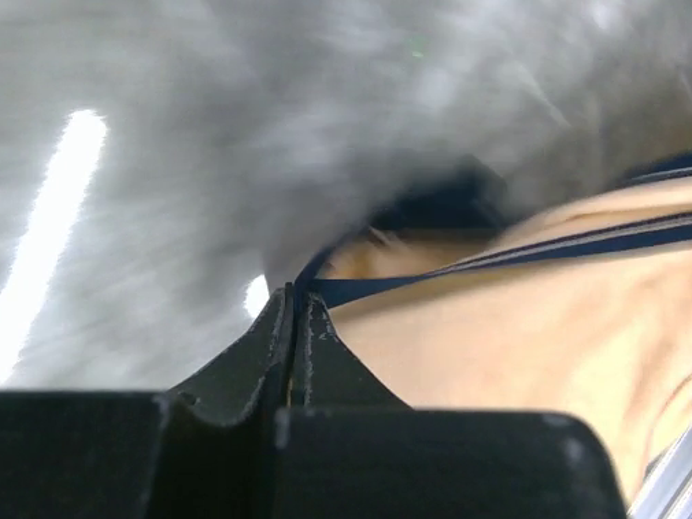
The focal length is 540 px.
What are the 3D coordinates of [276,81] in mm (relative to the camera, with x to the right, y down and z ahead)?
(-22, -55, 163)

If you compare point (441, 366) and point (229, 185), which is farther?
point (441, 366)

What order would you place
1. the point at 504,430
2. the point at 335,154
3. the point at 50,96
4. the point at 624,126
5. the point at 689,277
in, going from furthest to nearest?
1. the point at 689,277
2. the point at 624,126
3. the point at 335,154
4. the point at 50,96
5. the point at 504,430

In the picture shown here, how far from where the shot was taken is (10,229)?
156 mm

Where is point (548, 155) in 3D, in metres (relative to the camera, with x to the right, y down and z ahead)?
(0.074, -0.038, 0.198)

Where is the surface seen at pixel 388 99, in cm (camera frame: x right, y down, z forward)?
(1.4, -5.3, 17.5)

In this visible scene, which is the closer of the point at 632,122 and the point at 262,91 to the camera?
the point at 262,91

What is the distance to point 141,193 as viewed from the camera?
0.163 metres

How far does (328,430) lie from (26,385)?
0.178 metres

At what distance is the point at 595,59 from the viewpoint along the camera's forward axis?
7.50 inches

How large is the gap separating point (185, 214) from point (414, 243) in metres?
0.080

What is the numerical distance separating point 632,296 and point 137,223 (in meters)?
0.190

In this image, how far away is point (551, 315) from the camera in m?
0.212

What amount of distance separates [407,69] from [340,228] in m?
0.057

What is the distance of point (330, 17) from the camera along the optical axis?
16.1 cm

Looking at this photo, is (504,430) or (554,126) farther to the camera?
(554,126)

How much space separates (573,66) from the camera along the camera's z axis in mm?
189

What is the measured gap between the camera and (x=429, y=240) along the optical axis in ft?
0.639

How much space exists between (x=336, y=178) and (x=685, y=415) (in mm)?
204

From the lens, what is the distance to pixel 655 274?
0.220 meters

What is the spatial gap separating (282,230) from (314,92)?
46 millimetres

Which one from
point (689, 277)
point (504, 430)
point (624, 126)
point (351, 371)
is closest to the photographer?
point (504, 430)

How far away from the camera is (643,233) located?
176 millimetres
